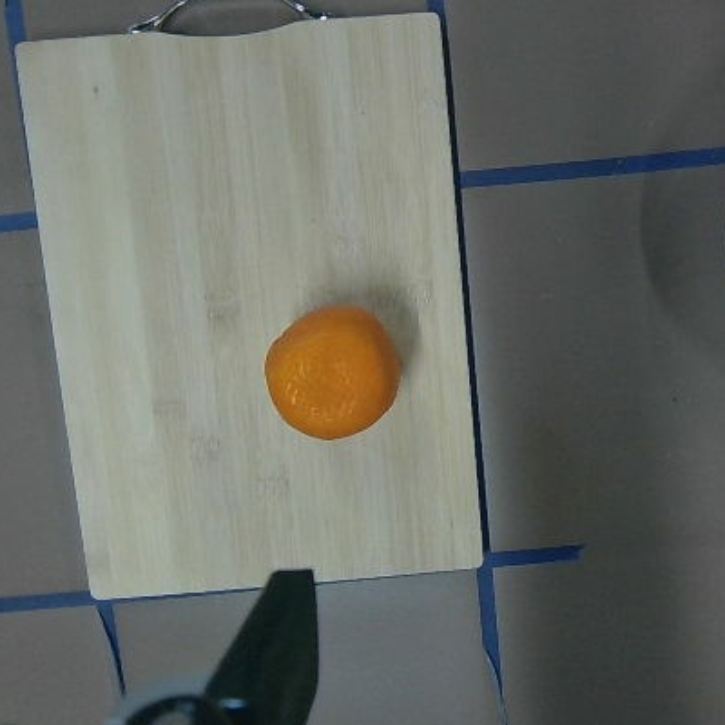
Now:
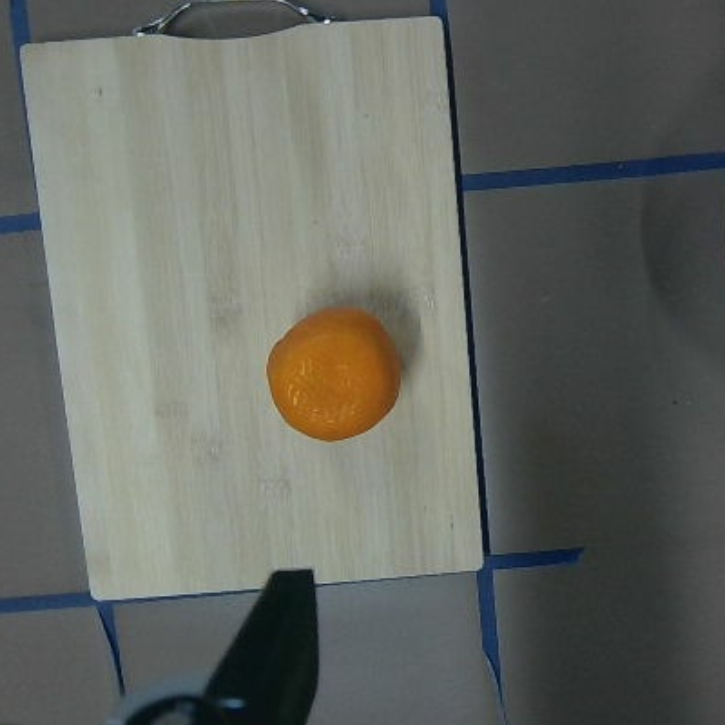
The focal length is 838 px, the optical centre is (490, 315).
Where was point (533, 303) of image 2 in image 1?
[532, 300]
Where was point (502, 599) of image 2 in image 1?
[502, 596]
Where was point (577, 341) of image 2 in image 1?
[576, 338]
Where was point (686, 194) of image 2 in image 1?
[685, 190]
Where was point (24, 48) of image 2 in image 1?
[19, 46]
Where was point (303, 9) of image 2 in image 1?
[300, 6]
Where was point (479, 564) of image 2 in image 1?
[479, 562]
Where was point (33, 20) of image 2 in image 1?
[28, 18]
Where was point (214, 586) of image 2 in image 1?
[214, 585]
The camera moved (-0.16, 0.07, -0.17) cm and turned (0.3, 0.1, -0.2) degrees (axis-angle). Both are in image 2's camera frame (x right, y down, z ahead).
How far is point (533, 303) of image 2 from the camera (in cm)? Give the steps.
Same point in image 1: (532, 300)
Lens distortion: small
With the camera's turn undone = (532, 300) rotated by (-0.3, -0.1, 0.2) degrees = (531, 305)
Disparity in x = 531 - 533 = -2 px, too small to triangulate
Depth by eye ≈ 51.3 cm
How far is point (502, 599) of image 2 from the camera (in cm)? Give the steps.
Same point in image 1: (502, 596)
Lens distortion: small
With the camera's turn undone = (502, 596) rotated by (-0.3, -0.1, 0.2) degrees = (500, 601)
Disparity in x = 500 - 502 = -2 px, too small to triangulate
Depth by eye ≈ 53.7 cm
